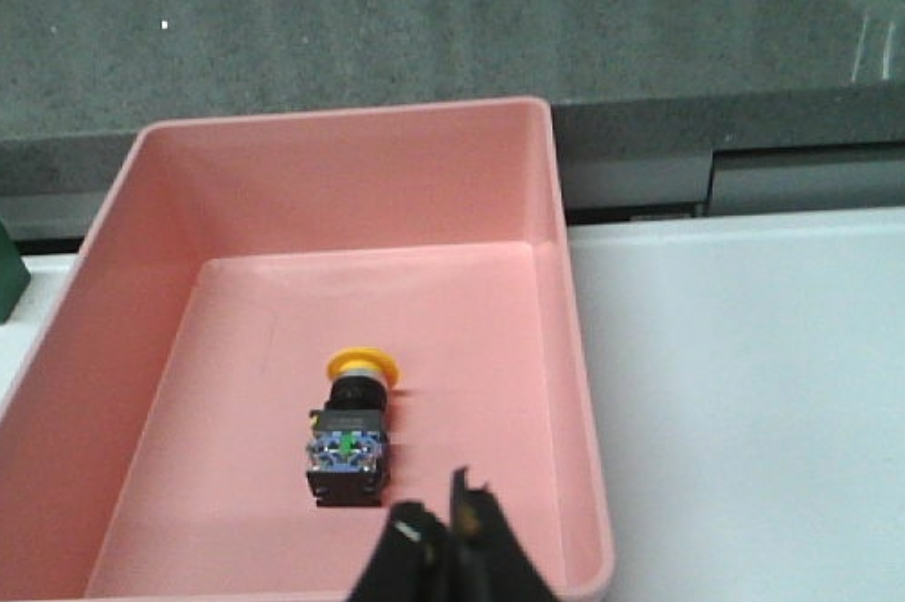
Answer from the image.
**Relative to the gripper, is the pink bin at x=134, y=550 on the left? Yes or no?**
yes

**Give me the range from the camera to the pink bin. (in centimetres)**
42.5 cm

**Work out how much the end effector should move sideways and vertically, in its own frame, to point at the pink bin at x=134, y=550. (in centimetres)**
left: 14.6 cm; down: 18.0 cm

